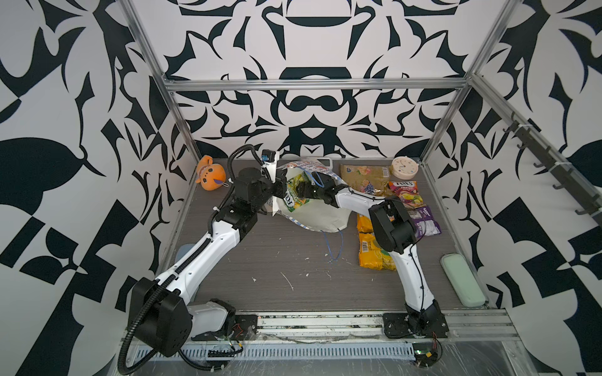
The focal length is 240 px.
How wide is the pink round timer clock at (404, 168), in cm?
12.9
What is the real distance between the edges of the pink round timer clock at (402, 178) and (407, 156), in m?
0.134
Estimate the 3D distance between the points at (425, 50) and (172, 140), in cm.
108.0
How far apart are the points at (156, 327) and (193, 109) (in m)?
0.885
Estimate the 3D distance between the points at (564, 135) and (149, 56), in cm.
129.0
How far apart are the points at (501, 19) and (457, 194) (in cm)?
63.2
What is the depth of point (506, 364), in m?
0.706
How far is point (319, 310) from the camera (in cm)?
78.7
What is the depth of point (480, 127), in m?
0.903
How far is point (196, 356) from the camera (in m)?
0.711
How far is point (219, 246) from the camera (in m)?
0.511
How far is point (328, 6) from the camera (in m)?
0.767
